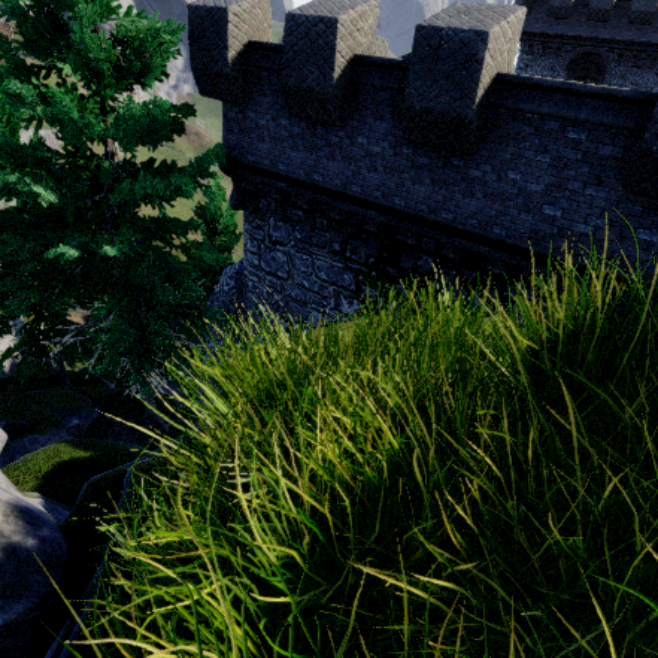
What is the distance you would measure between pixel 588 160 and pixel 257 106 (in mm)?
7525

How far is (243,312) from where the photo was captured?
1543 centimetres

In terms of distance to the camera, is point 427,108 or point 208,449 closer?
point 208,449

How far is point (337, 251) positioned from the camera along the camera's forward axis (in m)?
11.9

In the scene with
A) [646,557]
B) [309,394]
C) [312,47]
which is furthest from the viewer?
[312,47]

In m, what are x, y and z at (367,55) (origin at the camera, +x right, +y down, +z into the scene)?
(0.79, -5.18, 9.35)

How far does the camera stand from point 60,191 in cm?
1038

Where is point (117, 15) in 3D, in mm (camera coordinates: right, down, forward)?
(-4145, -6215, 10344)

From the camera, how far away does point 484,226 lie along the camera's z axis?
8713mm

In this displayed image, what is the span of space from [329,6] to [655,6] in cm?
2899

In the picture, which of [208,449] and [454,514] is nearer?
[454,514]

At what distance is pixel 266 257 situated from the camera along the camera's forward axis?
1367 cm

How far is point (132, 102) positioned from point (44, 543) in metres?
8.06

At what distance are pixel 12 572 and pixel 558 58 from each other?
39.2 metres

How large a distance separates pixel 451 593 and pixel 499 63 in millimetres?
8448

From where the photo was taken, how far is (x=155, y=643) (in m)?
1.93

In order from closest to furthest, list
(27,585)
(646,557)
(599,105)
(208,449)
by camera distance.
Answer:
(646,557), (208,449), (27,585), (599,105)

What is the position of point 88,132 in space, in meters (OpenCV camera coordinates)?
(-4.48, -3.70, 9.77)

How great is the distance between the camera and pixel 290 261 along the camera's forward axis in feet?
43.0

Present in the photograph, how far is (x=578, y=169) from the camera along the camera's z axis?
24.3 ft

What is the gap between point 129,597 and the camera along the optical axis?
7.90 feet

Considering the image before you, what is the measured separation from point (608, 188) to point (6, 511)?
333 inches
